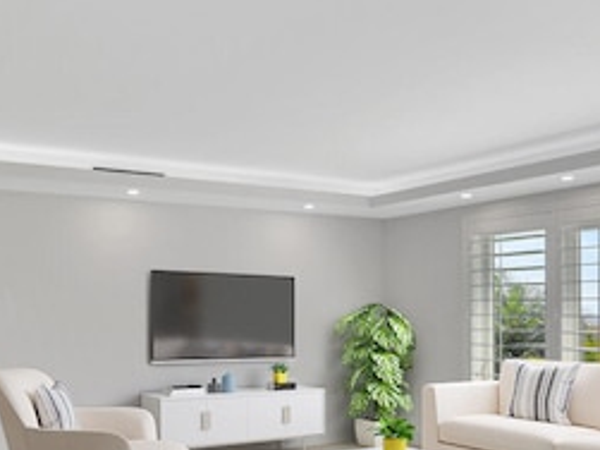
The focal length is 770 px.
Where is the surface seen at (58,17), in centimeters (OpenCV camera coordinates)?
(-103, -87, 337)

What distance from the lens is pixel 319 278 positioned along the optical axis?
758 cm

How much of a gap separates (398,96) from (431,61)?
635 millimetres

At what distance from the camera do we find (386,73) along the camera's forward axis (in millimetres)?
4144

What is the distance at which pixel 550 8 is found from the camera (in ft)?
10.9

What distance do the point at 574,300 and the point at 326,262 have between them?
2479 millimetres

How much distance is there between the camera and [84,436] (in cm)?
387

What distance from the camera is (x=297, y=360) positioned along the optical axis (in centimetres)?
737

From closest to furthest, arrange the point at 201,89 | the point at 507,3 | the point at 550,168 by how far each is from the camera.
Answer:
the point at 507,3 → the point at 201,89 → the point at 550,168

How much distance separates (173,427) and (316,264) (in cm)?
227

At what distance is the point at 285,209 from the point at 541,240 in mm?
2336

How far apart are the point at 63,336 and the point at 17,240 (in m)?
0.85

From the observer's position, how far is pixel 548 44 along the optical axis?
3.74 meters

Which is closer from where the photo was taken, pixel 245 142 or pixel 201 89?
pixel 201 89

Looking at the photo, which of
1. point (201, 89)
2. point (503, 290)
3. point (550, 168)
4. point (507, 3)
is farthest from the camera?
point (503, 290)

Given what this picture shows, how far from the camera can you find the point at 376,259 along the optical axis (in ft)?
26.4

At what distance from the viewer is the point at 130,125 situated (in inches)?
203

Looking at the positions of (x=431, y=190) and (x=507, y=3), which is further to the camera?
(x=431, y=190)

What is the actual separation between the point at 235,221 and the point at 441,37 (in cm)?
381

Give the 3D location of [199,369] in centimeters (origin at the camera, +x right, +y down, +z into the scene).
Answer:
(-92, 132, 682)

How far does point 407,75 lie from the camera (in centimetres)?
419

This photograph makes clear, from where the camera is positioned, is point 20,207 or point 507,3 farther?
point 20,207

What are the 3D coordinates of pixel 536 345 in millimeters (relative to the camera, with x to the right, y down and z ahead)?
(1960, 1017, 6317)
